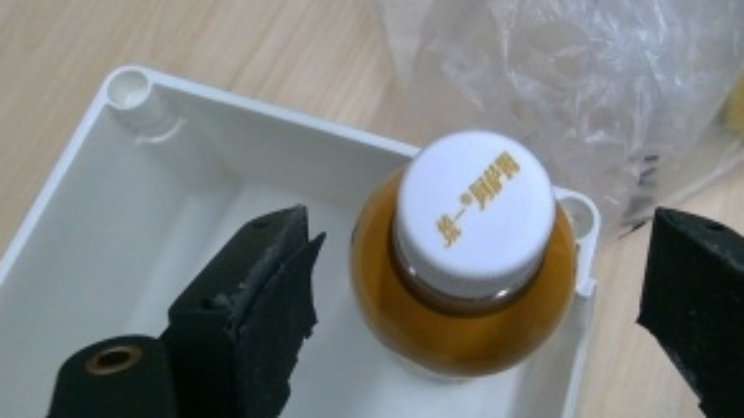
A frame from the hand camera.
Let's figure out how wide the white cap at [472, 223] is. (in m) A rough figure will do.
around 0.03 metres
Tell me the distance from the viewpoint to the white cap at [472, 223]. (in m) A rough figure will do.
around 0.10 metres
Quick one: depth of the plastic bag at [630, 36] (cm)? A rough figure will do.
around 22 centimetres
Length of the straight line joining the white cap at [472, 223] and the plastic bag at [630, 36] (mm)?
around 159 millimetres
